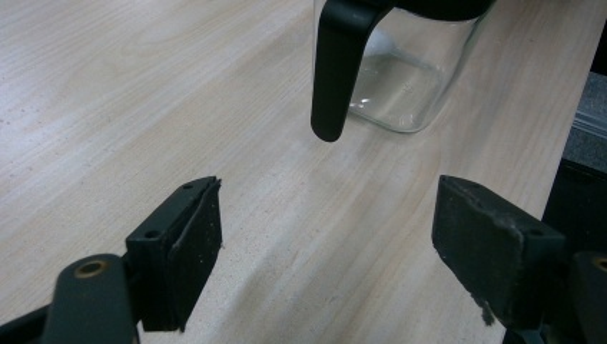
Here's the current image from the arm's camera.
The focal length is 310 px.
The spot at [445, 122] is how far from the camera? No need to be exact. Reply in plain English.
176 millimeters.
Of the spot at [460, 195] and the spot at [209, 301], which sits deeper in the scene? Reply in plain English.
The spot at [209, 301] sits farther back.
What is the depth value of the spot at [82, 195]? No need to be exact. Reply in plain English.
Estimated at 147 millimeters.
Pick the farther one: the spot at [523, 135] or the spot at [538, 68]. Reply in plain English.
The spot at [538, 68] is deeper.
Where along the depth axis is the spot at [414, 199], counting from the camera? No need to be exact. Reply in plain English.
Roughly 148 millimeters from the viewpoint.
